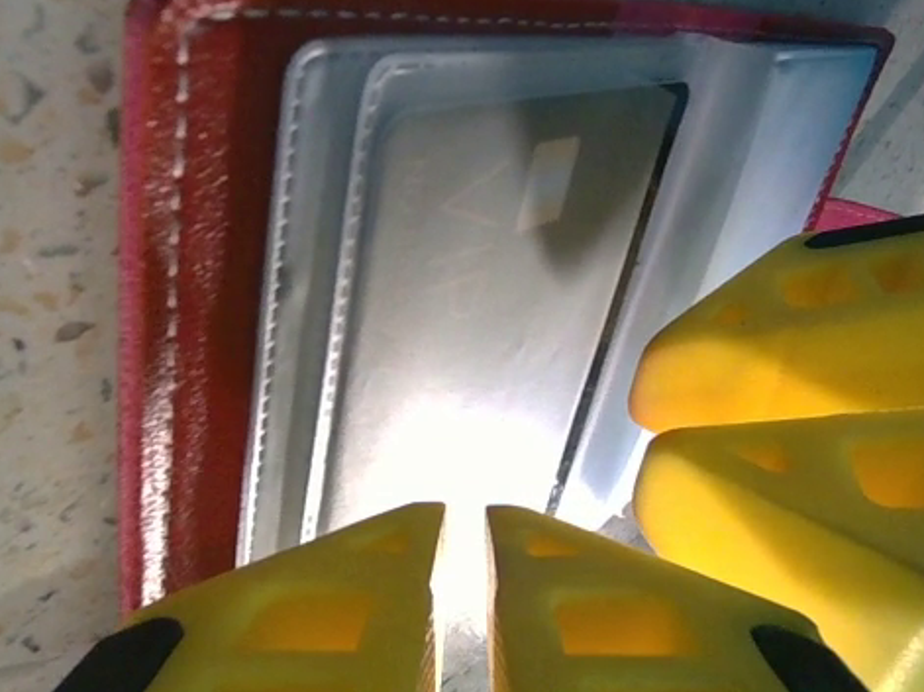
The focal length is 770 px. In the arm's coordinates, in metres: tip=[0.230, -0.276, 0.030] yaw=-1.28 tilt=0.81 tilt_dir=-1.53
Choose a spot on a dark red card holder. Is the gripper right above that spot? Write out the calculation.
Dark red card holder: at (173, 287)
Going straight down, the gripper lands at: (402, 487)
Offset right in the picture ≈ -0.021 m
Offset up in the picture ≈ 0.045 m
Picture right, in the arm's axes = (cos(yaw), sin(yaw)) = (cos(-1.28), sin(-1.28)) = (0.287, -0.958)
Picture up, in the arm's axes = (-sin(yaw), cos(yaw)) = (0.958, 0.287)
Move = offset right * picture right + offset up * picture up = -0.021 * (0.287, -0.958) + 0.045 * (0.958, 0.287) = (0.037, 0.033) m
New position = tip + move = (0.230, -0.276) + (0.037, 0.033) = (0.267, -0.243) m
Length of the move = sqrt(0.037^2 + 0.033^2) = 0.050 m
Lined up (within 0.02 m)? 0.050 >= 0.02, so no
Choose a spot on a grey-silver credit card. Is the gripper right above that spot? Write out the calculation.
Grey-silver credit card: at (475, 287)
Going straight down, the gripper lands at: (402, 487)
Offset right in the picture ≈ 0.013 m
Offset up in the picture ≈ 0.027 m
Picture right, in the arm's axes = (cos(yaw), sin(yaw)) = (cos(-1.28), sin(-1.28)) = (0.287, -0.958)
Picture up, in the arm's axes = (-sin(yaw), cos(yaw)) = (0.958, 0.287)
Move = offset right * picture right + offset up * picture up = 0.013 * (0.287, -0.958) + 0.027 * (0.958, 0.287) = (0.030, -0.005) m
New position = tip + move = (0.230, -0.276) + (0.030, -0.005) = (0.260, -0.281) m
Length of the move = sqrt(0.030^2 + (-0.005)^2) = 0.030 m
Lined up (within 0.02 m)? 0.030 >= 0.02, so no
